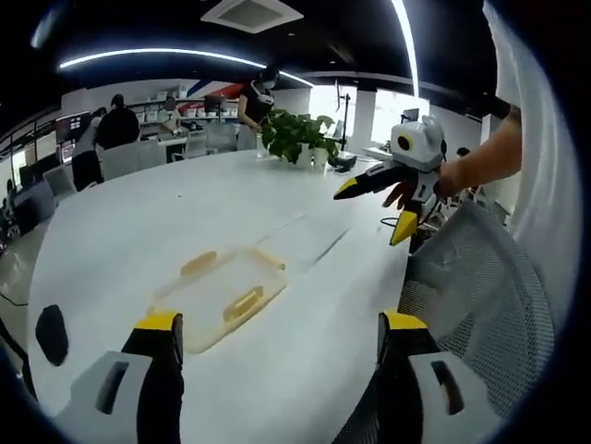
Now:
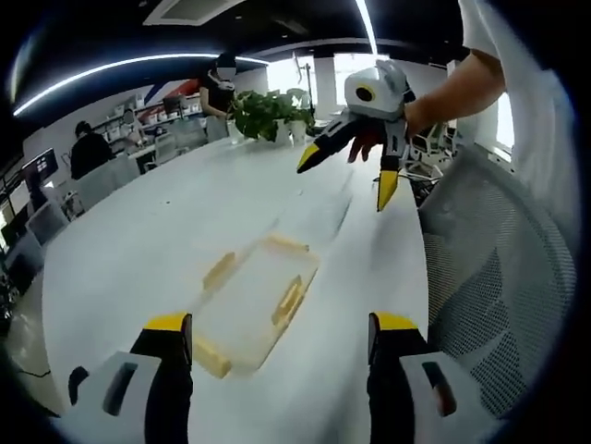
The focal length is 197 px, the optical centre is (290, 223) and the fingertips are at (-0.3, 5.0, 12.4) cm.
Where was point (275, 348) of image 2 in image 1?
[222, 341]
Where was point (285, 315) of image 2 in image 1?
[238, 316]
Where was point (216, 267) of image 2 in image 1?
[196, 260]
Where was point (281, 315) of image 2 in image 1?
[233, 315]
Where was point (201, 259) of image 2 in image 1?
[189, 251]
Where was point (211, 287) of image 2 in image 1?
[188, 276]
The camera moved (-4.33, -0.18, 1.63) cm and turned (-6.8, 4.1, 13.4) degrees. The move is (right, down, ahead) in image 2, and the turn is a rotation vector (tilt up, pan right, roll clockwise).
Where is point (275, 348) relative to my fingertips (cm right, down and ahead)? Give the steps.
In image 1: (222, 341)
Lens distortion: too large to triangulate
Depth by eye ≈ 16.6 cm
Right of the camera ≈ -1.5 cm
Down from the camera ≈ 12.3 cm
From the fingertips = (right, down, depth) − fingertips = (-1.5, 12.3, 16.6) − (-0.3, 5.0, 12.4) = (-1.2, 7.3, 4.2) cm
If I closed now, would that point be between the fingertips? no
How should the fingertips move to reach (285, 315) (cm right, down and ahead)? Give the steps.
In image 1: (238, 316)
Lens distortion: too large to triangulate
Depth by eye ≈ 18.1 cm
Right of the camera ≈ -0.5 cm
Down from the camera ≈ 9.2 cm
From the fingertips = (right, down, depth) − fingertips = (-0.5, 9.2, 18.1) − (-0.3, 5.0, 12.4) = (-0.2, 4.2, 5.7) cm
If I closed now, would that point be between the fingertips? no
